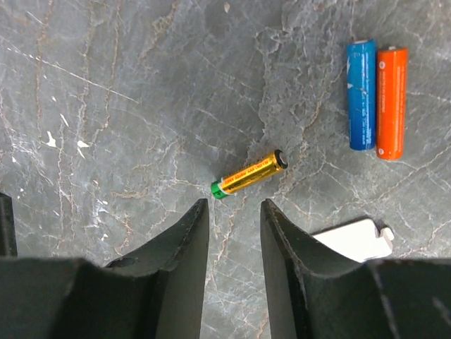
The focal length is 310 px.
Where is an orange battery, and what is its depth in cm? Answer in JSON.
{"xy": [392, 56], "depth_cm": 10.8}
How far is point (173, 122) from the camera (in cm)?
16.0
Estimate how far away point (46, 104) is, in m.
0.18
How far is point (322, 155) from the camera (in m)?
0.14
